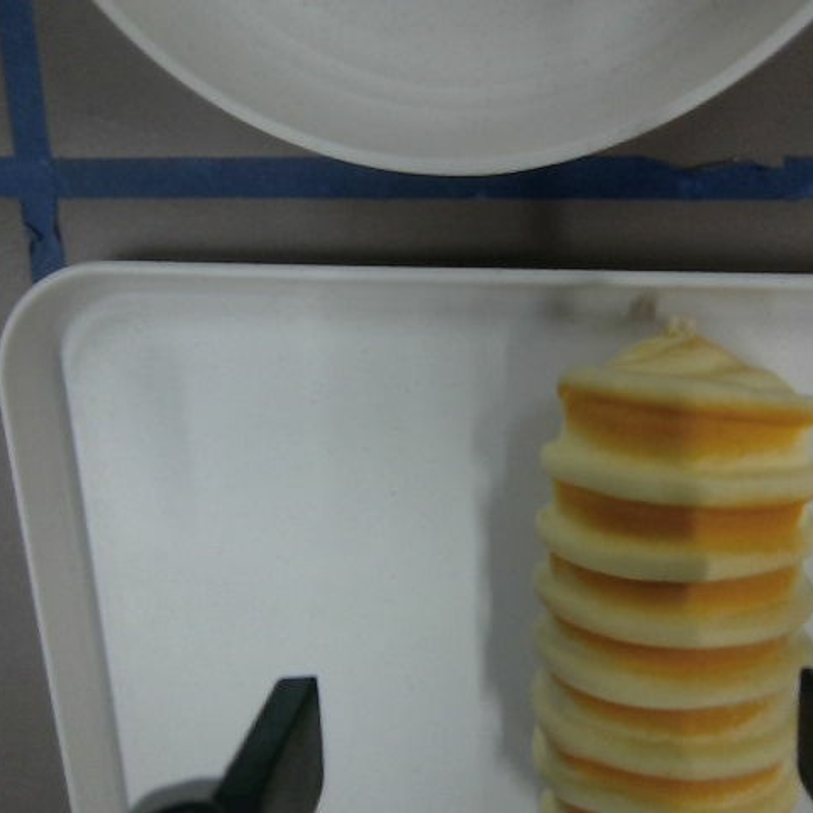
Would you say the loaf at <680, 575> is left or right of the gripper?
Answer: Right for the loaf at <680, 575>.
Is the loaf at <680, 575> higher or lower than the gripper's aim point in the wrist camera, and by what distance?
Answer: Shift 25 mm up to line up.
